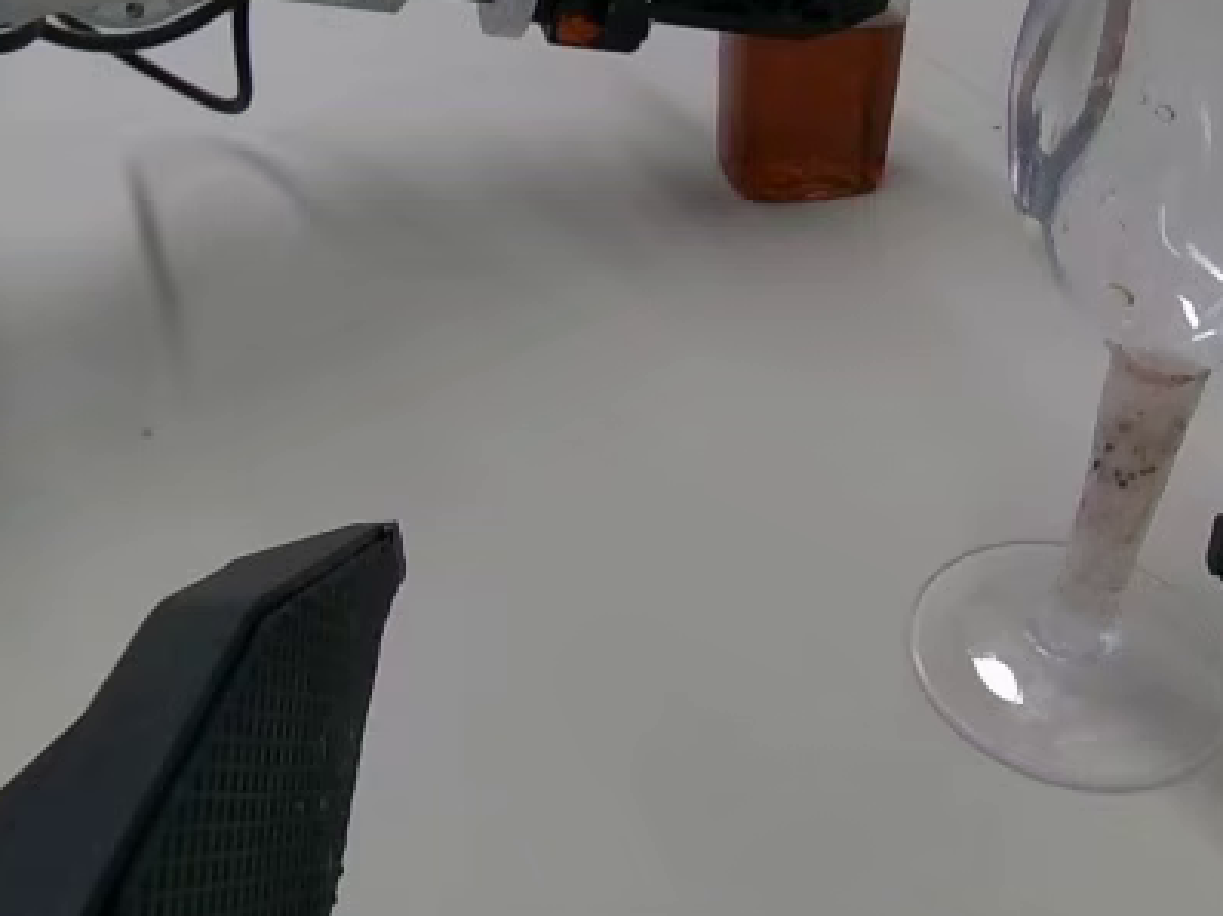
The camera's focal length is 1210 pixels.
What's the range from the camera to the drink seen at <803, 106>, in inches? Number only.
15.3
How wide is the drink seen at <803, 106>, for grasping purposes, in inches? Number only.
2.3
